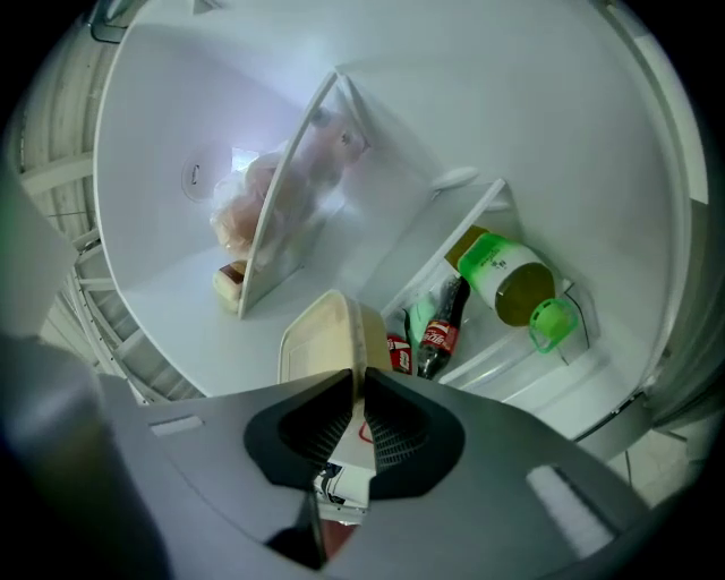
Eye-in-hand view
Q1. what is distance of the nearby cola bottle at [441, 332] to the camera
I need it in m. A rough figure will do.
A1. 0.28 metres.

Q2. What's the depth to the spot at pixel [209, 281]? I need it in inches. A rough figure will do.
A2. 12 inches.

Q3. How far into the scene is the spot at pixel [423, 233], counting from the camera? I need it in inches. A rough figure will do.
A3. 16 inches.

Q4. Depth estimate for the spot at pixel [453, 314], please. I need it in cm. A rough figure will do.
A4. 30 centimetres.

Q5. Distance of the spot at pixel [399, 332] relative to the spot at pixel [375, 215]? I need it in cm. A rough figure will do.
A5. 30 centimetres.

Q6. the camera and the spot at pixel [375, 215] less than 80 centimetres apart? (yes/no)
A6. Yes.

